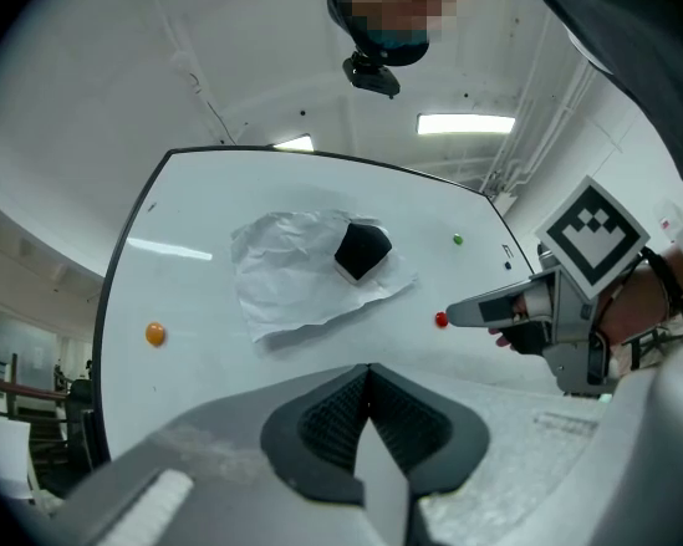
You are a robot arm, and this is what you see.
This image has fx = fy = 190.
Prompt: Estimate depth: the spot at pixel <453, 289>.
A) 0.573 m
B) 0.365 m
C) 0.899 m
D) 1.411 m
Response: B) 0.365 m

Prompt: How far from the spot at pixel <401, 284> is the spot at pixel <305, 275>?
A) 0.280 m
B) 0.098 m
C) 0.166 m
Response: C) 0.166 m

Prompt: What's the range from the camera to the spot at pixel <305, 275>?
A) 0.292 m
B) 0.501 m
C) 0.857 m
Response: A) 0.292 m

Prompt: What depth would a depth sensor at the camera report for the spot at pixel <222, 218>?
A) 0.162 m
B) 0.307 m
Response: B) 0.307 m

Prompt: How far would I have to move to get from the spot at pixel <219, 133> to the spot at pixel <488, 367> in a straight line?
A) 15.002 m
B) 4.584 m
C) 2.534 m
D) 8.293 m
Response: C) 2.534 m

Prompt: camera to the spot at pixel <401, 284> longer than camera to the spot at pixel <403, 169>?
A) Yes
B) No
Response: B) No

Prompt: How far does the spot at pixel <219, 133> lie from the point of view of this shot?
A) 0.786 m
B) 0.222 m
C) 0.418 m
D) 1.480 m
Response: D) 1.480 m

